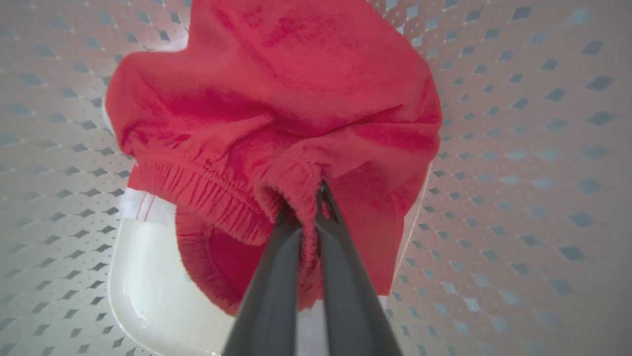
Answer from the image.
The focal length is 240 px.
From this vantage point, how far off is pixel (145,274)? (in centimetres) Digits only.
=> 17.2
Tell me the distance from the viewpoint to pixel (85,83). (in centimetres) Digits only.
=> 12.0
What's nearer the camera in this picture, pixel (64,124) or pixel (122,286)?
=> pixel (64,124)
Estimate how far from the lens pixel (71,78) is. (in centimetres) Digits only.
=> 11.2
